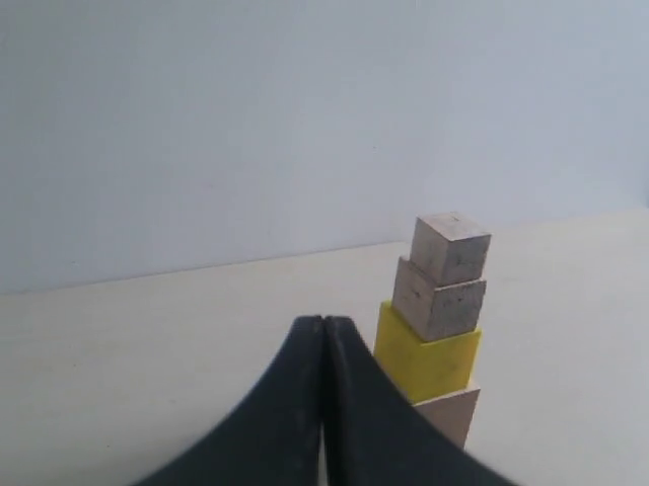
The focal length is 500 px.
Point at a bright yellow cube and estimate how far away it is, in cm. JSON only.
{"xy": [427, 370], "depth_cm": 39.6}
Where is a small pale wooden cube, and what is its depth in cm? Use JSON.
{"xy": [449, 248], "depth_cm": 34.7}
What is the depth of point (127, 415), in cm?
47.3
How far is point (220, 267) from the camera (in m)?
0.705
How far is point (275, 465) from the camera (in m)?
0.061
